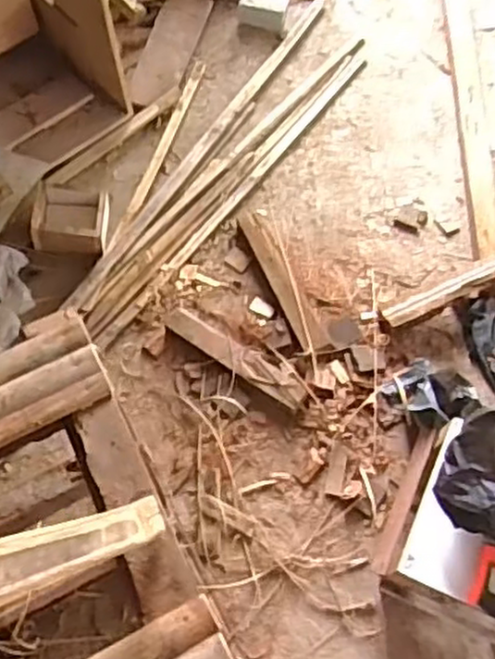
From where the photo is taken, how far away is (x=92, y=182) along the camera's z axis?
1782 millimetres

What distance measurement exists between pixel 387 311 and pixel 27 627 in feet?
3.124

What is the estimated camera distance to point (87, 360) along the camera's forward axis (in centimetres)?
73.9

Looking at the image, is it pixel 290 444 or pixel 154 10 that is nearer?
pixel 290 444

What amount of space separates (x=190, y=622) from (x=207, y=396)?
0.911 metres

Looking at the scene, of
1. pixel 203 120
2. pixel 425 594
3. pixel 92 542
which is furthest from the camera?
pixel 203 120

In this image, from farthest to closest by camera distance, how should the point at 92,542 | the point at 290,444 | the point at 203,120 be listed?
the point at 203,120
the point at 290,444
the point at 92,542

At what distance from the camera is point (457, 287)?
1556 mm

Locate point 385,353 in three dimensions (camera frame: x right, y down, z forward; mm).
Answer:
(297, 51, 1564)

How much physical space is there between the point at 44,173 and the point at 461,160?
39.77 inches

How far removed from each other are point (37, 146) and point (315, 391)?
2.989 ft

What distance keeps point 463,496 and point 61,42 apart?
1.414 metres

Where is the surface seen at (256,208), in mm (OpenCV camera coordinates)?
(22, -288, 1728)

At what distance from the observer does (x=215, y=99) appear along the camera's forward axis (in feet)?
6.152

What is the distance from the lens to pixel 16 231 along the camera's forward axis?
1.658 meters

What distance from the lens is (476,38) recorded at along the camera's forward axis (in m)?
1.997

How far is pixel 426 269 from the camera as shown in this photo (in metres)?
1.659

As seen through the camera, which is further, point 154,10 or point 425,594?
point 154,10

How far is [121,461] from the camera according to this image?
698 mm

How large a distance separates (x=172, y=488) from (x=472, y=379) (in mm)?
674

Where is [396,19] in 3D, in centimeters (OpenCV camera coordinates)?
(41.3, -85.7, 201.2)

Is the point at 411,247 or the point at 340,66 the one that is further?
the point at 340,66

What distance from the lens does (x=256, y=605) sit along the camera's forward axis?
4.437 ft
